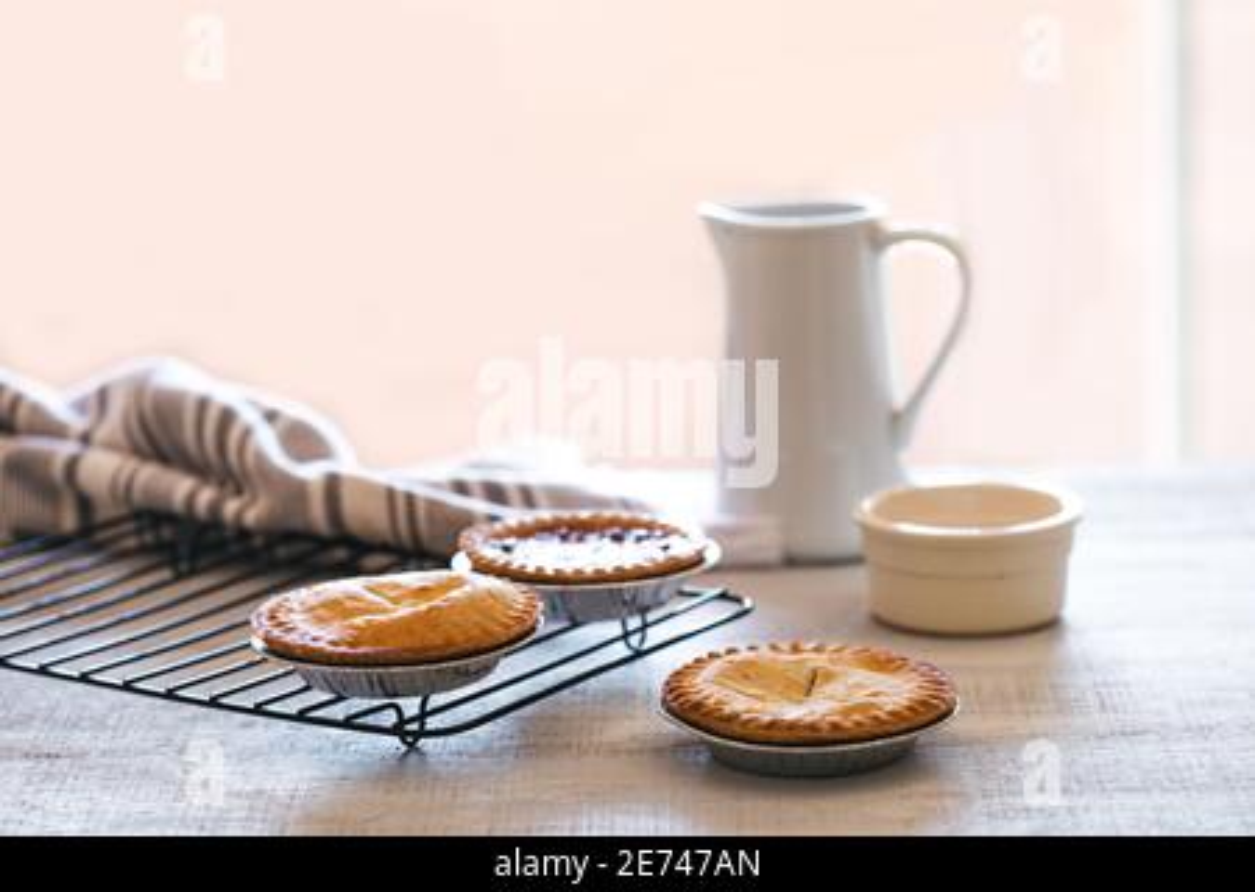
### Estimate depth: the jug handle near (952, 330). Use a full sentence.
Relative to the camera, the jug handle near (952, 330) sits at a depth of 1.765 m.

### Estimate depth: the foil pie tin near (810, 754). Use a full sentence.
Relative to the camera, the foil pie tin near (810, 754) sits at a depth of 1.407 m.

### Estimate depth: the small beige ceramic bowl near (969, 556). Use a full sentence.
Relative to the camera, the small beige ceramic bowl near (969, 556) sits at a depth of 1.610 m.

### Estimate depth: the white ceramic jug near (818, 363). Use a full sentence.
Relative to the camera, the white ceramic jug near (818, 363) sits at a depth of 1.742 m.

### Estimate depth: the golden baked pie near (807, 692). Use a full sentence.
Relative to the camera, the golden baked pie near (807, 692) sits at a depth of 1.458 m.

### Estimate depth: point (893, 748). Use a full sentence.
Relative to the camera, point (893, 748) sits at a depth of 1.424 m.

